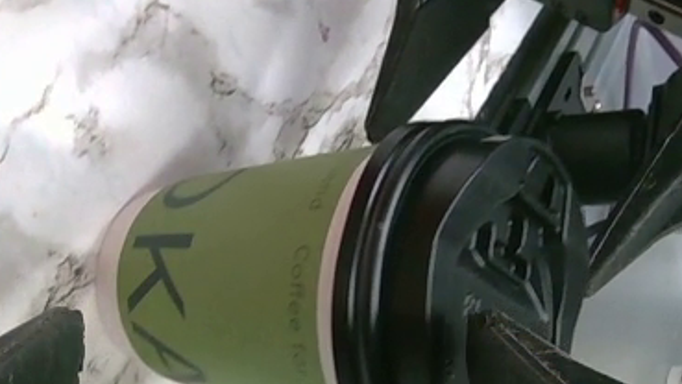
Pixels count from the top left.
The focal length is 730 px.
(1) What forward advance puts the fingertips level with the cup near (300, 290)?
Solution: Roughly 1.3 cm.
